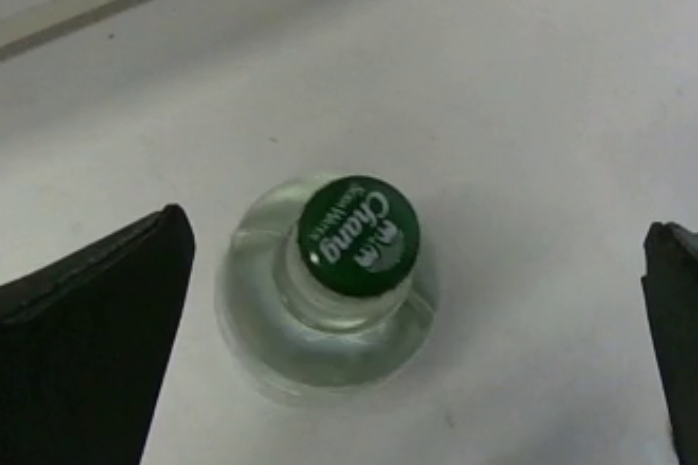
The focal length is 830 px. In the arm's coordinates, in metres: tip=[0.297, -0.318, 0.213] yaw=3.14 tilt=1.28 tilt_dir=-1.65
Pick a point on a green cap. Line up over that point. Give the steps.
Green cap: at (358, 233)
Spot straight below the gripper: (385, 273)
Error right in the image: about -0.006 m
Error up in the image: about 0.008 m
Image right, in the arm's axes = (cos(yaw), sin(yaw)) = (cos(3.14), sin(3.14)) = (-1.000, 0.002)
Image up, in the arm's axes = (-sin(yaw), cos(yaw)) = (-0.002, -1.000)
Move = error right * image right + error up * image up = -0.006 * (-1.000, 0.002) + 0.008 * (-0.002, -1.000) = (0.006, -0.008) m
Goal = tip + move = (0.297, -0.318) + (0.006, -0.008) = (0.303, -0.326) m
Length of the move = sqrt(0.006^2 + (-0.008)^2) = 0.010 m
Lined up to begin with (within 0.02 m)? 0.010 < 0.02, so yes
